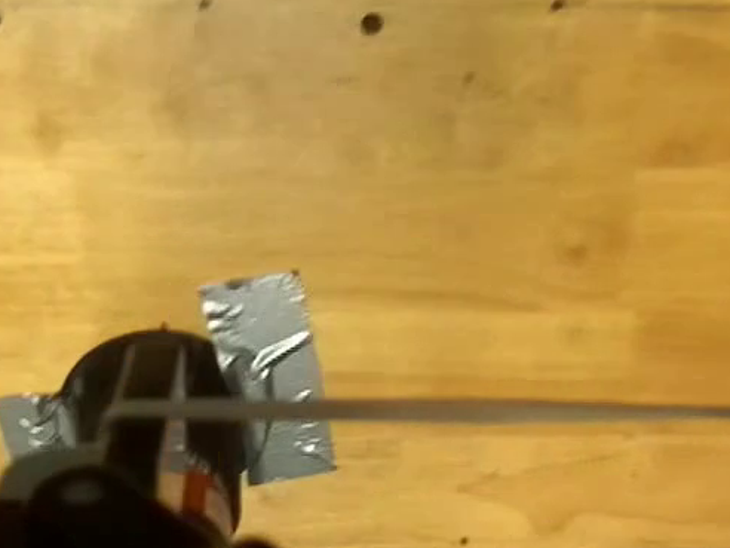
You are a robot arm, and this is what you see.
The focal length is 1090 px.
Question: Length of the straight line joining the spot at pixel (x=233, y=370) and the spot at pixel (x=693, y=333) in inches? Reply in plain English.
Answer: I get 8.8 inches.

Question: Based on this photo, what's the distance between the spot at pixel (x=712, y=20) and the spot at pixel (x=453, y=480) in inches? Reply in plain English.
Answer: About 10.5 inches apart.

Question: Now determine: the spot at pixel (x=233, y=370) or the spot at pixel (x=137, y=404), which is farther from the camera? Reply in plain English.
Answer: the spot at pixel (x=233, y=370)

